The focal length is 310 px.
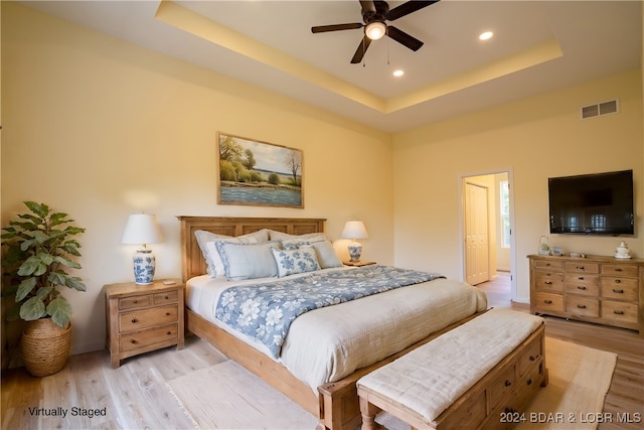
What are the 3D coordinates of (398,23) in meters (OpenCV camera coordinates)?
(0.81, -2.01, 3.23)

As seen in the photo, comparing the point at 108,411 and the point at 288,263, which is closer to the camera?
the point at 108,411

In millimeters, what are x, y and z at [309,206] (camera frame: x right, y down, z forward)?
(-196, -126, 4789)

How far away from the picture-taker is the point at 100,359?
2.75 meters

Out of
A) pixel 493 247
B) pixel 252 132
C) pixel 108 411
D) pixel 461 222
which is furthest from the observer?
pixel 493 247

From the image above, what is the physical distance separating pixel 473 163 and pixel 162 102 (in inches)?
185

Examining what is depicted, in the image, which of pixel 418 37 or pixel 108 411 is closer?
pixel 108 411

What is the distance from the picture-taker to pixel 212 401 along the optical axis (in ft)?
7.04

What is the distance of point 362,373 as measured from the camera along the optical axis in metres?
1.79

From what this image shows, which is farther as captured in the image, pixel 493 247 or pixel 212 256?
pixel 493 247

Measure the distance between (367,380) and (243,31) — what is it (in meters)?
3.53

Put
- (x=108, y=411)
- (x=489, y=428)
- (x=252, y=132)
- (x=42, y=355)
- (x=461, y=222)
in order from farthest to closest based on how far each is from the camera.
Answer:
(x=461, y=222), (x=252, y=132), (x=42, y=355), (x=108, y=411), (x=489, y=428)

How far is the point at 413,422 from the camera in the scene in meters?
1.33

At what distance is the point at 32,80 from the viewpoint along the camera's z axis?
107 inches

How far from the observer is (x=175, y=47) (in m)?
3.29

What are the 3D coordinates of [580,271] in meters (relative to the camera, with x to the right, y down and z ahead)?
(3.15, 0.69, 3.75)

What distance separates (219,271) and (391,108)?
3.77m

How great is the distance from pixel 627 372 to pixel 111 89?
529 cm

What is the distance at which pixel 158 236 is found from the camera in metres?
2.98

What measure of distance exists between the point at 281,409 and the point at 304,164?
3.39 m

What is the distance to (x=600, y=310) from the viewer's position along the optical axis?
360 cm

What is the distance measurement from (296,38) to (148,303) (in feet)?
10.3

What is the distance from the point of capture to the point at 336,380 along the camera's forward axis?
169 cm
